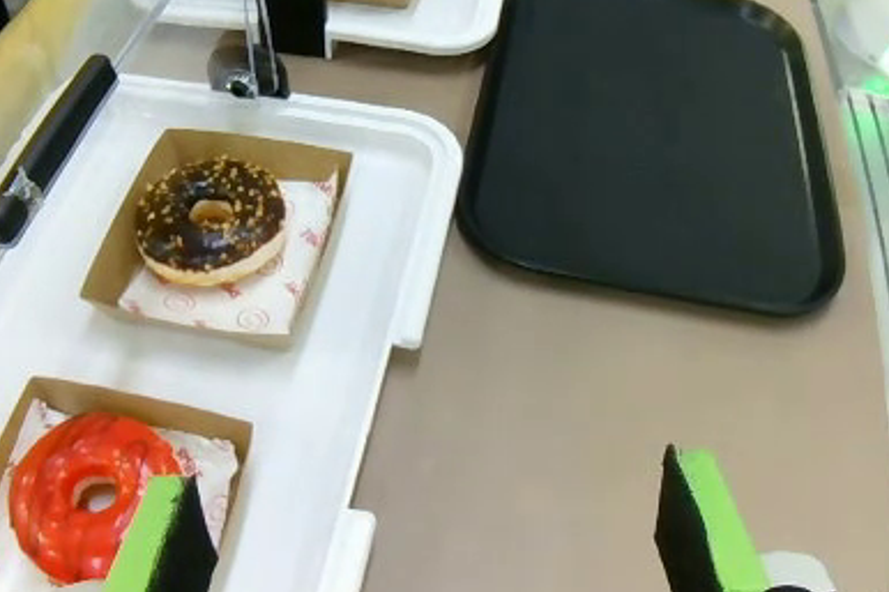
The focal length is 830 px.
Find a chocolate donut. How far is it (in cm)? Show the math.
Pixel: (213, 219)
Edges: (137, 221), (284, 221)
Span in pixels = 284 − 137 = 147 px
Physical span ≈ 9.2 cm
Depth = focal length × physical span ÷ span in pixels = 830 × 9.2 ÷ 147 = 51.9 cm
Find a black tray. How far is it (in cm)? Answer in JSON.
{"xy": [648, 148], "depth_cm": 58.0}
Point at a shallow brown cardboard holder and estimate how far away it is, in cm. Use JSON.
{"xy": [70, 397], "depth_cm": 42.8}
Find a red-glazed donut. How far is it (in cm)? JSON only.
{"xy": [95, 450], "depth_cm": 39.5}
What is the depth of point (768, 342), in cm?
48.2
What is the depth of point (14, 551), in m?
0.389
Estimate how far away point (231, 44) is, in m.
0.600
